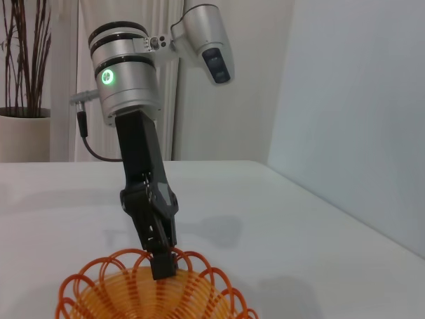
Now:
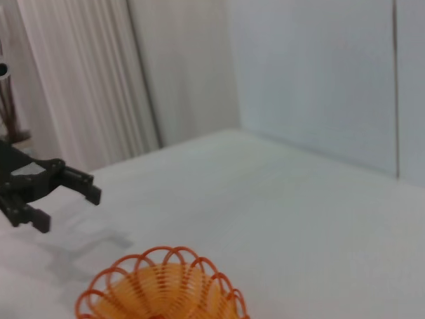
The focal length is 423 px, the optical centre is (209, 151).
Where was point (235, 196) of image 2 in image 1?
[252, 222]
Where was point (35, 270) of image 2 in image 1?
[23, 240]
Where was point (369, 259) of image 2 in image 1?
out of view
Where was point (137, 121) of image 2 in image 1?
[157, 128]
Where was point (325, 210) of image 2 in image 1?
[349, 263]
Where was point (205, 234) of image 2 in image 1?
[214, 252]
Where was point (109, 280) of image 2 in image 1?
[104, 270]
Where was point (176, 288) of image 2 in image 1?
[175, 300]
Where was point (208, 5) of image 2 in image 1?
[264, 32]
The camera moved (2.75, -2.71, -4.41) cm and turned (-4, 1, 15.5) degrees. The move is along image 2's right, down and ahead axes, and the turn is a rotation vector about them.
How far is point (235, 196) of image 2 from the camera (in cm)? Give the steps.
Match in image 1: (252, 222)
Lens distortion: small
Corrected for the turn = (252, 222) rotated by (4, -1, -15.5) degrees = (258, 179)
Disparity in x = 258 - 235 = 23 px
Pixels from centre = 258 - 209 = 49 px
Depth = (focal length * move right - pixels from centre * move ahead) / disparity = (423 * 2.75 - 49 * (-4.41)) / 23 = (1163.25 - (-216.09)) / 23 = 1379.34 / 23 = 60.0 cm
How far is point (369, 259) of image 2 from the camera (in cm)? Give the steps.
Match in image 1: out of view, so can't triangulate
Estimated depth ~ 41.9 cm
